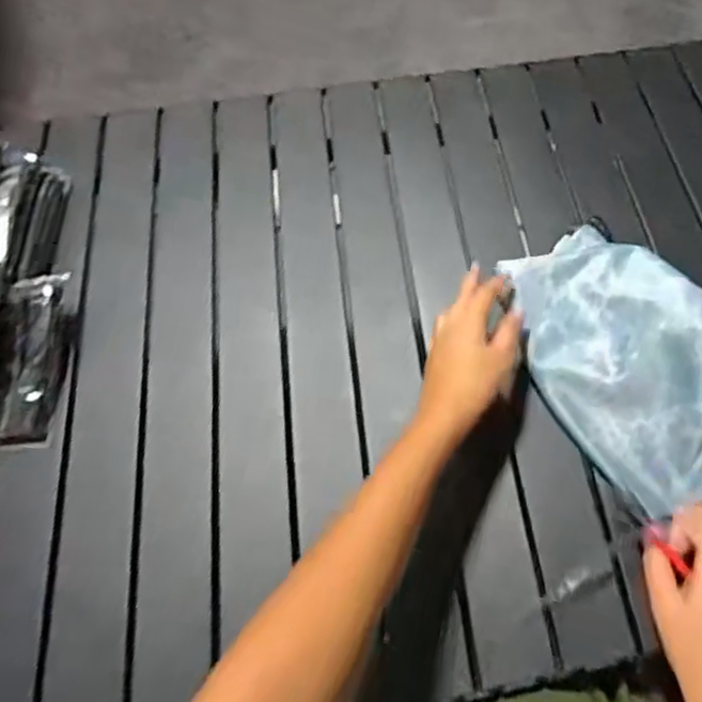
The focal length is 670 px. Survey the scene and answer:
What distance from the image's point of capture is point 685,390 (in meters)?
0.49

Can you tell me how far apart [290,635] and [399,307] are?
321mm

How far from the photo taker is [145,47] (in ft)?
4.79

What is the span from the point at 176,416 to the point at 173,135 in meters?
0.32

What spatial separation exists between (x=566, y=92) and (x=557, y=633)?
539 mm

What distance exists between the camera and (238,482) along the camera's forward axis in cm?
59.0

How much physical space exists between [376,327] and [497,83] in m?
0.33

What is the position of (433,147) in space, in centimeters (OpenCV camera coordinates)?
(9.1, -22.0, 69.0)

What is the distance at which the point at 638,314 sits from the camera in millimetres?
529

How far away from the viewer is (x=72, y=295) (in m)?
0.67

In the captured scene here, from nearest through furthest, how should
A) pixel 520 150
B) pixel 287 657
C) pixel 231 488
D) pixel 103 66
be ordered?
pixel 287 657
pixel 231 488
pixel 520 150
pixel 103 66

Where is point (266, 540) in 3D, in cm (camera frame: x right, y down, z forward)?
(-5.7, 14.1, 57.9)

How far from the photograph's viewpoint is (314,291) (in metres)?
0.64

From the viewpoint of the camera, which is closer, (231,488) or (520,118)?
(231,488)

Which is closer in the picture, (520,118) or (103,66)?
(520,118)

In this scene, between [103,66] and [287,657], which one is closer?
[287,657]

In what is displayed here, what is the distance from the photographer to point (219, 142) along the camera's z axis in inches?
28.55

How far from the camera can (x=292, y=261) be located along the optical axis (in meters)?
0.65

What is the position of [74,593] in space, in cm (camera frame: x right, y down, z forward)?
(-18.8, 16.5, 56.3)

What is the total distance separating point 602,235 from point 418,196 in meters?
0.19

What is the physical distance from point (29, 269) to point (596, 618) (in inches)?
21.89

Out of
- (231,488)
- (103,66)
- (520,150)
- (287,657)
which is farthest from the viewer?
(103,66)

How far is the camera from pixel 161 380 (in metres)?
0.61
